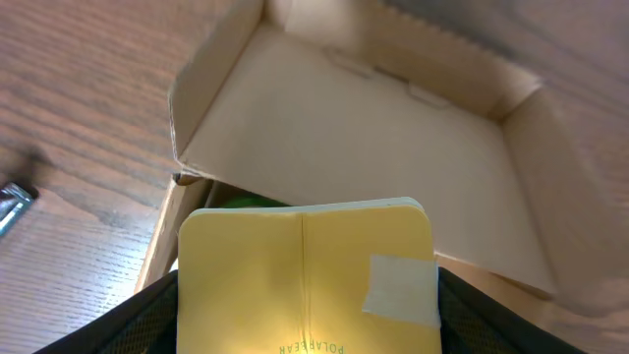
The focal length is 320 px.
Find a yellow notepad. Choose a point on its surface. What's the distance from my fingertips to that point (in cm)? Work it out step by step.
Where the fingertips would meet: at (311, 292), depth ~ 9.5 cm
Yellow notepad: at (309, 278), depth ~ 7.9 cm
Ahead = object depth - fingertip depth = 7.9 - 9.5 = -1.6 cm
Right of the fingertips ~ 0.0 cm
Down from the fingertips ~ -0.9 cm
Total distance = sqrt(ahead**2 + right**2 + down**2) = sqrt((-1.6)**2 + 0.0**2 + (-0.9)**2) = 1.8 cm
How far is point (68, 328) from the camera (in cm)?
21.6
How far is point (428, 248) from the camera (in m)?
0.08
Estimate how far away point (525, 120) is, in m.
0.22
